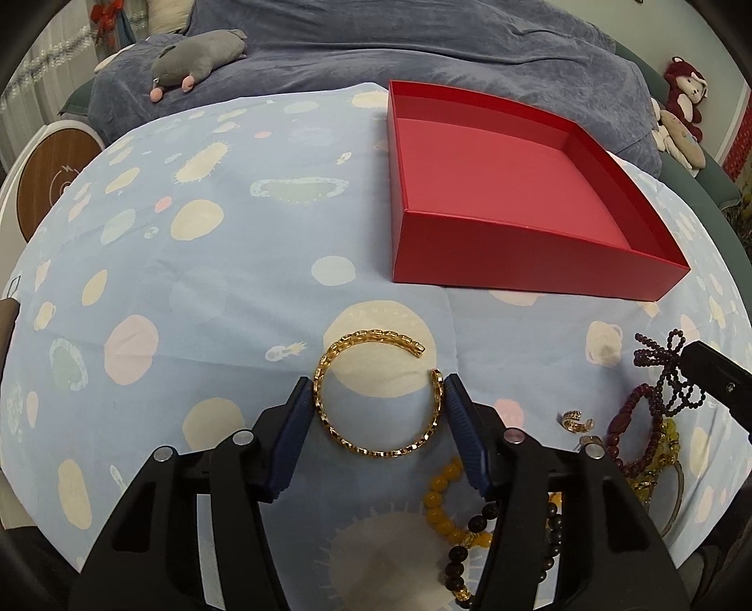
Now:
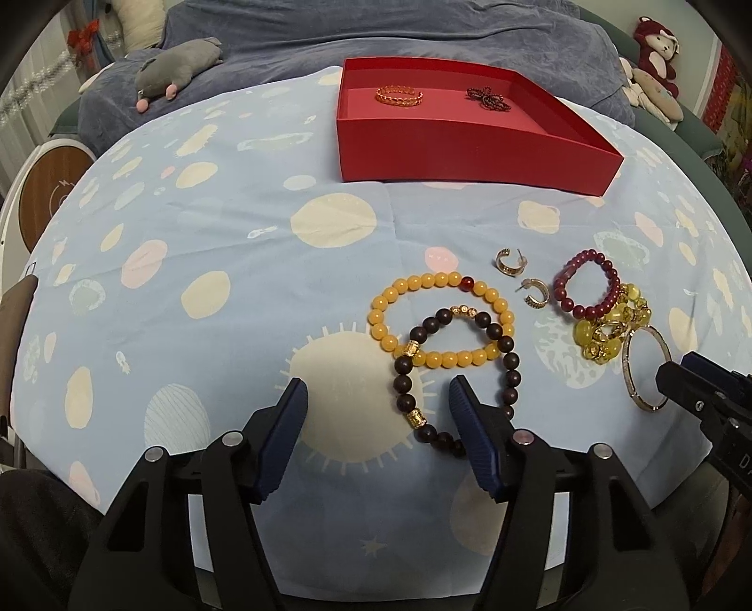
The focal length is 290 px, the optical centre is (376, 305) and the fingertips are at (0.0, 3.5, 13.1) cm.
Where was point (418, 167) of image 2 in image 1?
[491, 276]
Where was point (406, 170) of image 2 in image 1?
[475, 277]
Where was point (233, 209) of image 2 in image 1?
[242, 300]
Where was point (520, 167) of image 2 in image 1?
[594, 278]
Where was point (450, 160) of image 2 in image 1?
[530, 271]
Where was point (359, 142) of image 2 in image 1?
[426, 240]
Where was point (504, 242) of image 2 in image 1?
[573, 391]
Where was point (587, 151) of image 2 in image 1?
[663, 265]
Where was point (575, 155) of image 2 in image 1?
[651, 269]
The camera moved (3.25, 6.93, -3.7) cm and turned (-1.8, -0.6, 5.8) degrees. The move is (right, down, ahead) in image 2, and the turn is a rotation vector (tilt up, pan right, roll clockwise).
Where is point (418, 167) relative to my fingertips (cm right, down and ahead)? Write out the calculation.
In image 1: (491, 276)
Lens distortion: too large to triangulate
Estimated depth ~ 18.3 cm
Right of the camera ~ 2.9 cm
Down from the camera ~ -9.5 cm
Offset = (right, down, depth) - fingertips = (2.9, -9.5, 18.3) - (0.0, 3.5, 13.1) = (2.9, -13.0, 5.2) cm
Is that point where the fingertips would close? no
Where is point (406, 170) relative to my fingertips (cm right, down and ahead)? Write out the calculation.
In image 1: (475, 277)
Lens distortion: too large to triangulate
Estimated depth ~ 18.5 cm
Right of the camera ~ 2.1 cm
Down from the camera ~ -9.4 cm
Offset = (right, down, depth) - fingertips = (2.1, -9.4, 18.5) - (0.0, 3.5, 13.1) = (2.1, -12.9, 5.4) cm
Is that point where the fingertips would close? no
